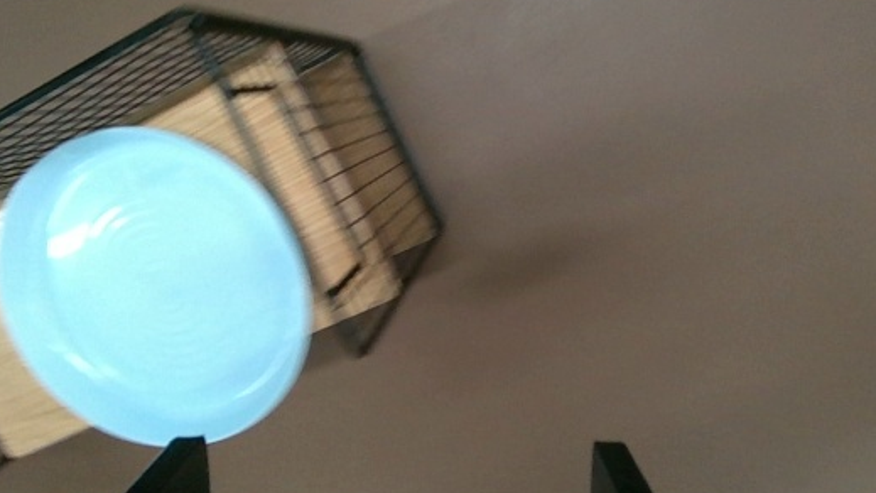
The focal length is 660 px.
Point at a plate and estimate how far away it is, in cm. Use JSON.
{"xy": [154, 284], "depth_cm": 31.2}
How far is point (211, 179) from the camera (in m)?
0.296
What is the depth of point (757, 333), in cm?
50.0
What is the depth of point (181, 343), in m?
0.316
